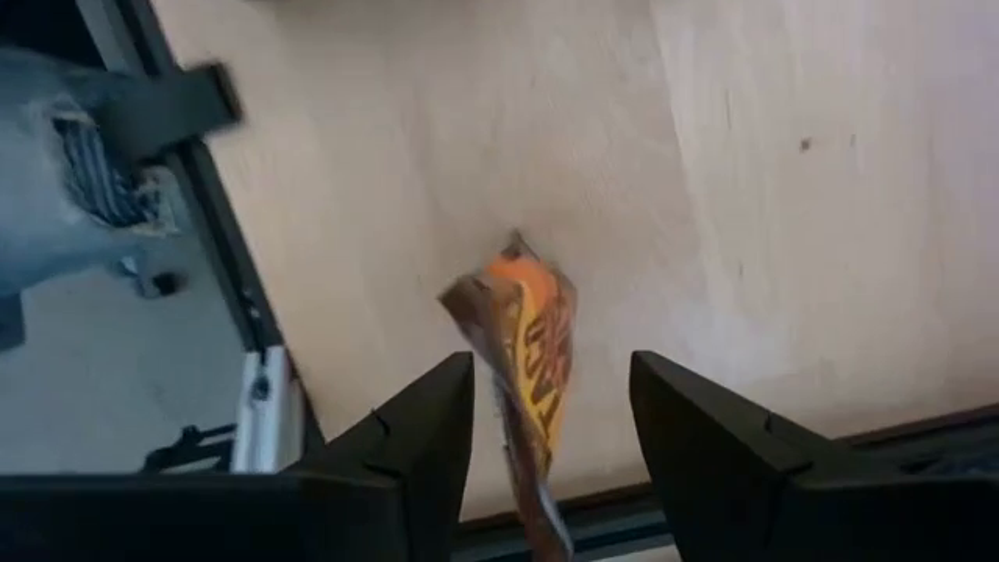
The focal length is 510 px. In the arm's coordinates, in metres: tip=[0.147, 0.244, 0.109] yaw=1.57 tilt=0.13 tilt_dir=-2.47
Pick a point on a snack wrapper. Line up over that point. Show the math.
Snack wrapper: pixel (528, 337)
Going straight down, the gripper lands at: (550, 301)
Error right in the image ≈ -0.006 m
Error up in the image ≈ -0.007 m
Image right, in the arm's axes = (cos(yaw), sin(yaw)) = (cos(1.57), sin(1.57)) = (0.001, 1.000)
Image up, in the arm's axes = (-sin(yaw), cos(yaw)) = (-1.000, 0.001)
Move = error right * image right + error up * image up = -0.006 * (0.001, 1.000) + (-0.007) * (-1.000, 0.001) = (0.007, -0.006) m
Goal = tip + move = (0.147, 0.244) + (0.007, -0.006) = (0.154, 0.238) m
Distance to move = sqrt(0.007^2 + (-0.006)^2) = 0.009 m
Lined up before moving (within 0.02 m)? 0.009 < 0.02, so yes
